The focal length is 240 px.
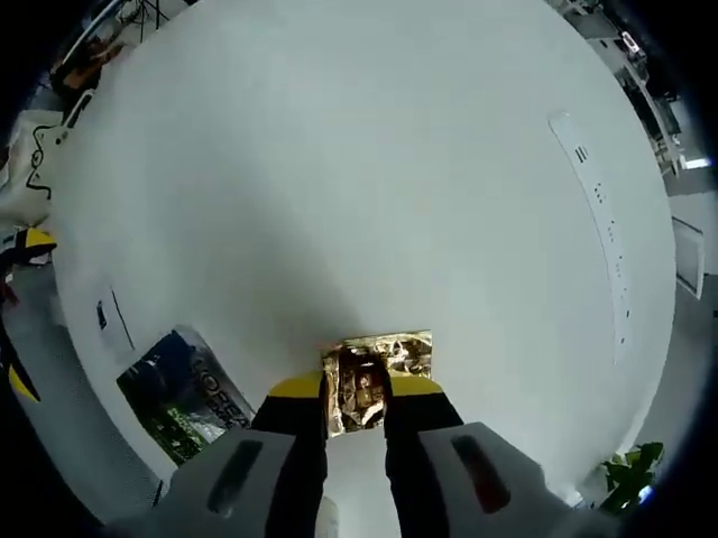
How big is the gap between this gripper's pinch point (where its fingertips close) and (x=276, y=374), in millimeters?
59

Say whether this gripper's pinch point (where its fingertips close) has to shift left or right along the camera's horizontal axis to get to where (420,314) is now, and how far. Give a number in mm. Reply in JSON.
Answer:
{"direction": "right", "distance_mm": 25}

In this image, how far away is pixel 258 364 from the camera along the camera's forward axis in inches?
5.02

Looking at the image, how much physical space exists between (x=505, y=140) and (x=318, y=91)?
133mm

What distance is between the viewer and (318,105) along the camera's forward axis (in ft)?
0.40

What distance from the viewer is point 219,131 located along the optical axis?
120mm

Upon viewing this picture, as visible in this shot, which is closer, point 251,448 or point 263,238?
point 251,448

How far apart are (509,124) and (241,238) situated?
0.20m

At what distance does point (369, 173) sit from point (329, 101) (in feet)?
0.19

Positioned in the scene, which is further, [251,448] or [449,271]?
[449,271]

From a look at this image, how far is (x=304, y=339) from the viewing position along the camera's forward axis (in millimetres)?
127

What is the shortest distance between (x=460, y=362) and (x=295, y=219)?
0.13 meters

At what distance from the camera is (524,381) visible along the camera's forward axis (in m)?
0.13

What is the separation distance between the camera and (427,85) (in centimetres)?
12.2

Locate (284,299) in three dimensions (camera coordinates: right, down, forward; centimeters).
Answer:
(-3.9, 1.6, 12.6)

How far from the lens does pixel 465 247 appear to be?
128 mm

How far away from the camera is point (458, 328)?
130mm

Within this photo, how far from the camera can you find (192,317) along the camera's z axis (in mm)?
125

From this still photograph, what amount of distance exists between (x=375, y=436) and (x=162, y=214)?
21.1cm

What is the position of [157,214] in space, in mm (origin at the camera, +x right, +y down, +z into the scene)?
(-139, -39, 121)

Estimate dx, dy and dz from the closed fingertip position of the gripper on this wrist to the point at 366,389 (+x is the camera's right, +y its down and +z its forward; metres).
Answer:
(-0.006, 0.008, -0.012)

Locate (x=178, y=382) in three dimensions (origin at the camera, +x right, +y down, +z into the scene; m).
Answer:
(-0.126, 0.080, 0.121)

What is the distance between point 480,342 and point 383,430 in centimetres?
8.7

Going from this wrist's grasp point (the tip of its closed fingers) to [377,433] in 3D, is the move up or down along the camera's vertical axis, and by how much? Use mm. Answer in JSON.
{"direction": "down", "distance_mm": 54}

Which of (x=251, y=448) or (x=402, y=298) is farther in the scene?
(x=402, y=298)
